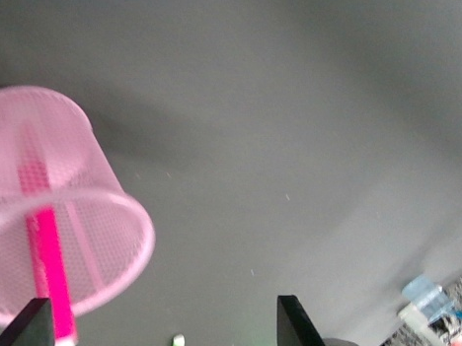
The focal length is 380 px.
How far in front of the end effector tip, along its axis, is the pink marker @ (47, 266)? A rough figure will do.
about 1 in
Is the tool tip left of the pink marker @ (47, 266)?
no
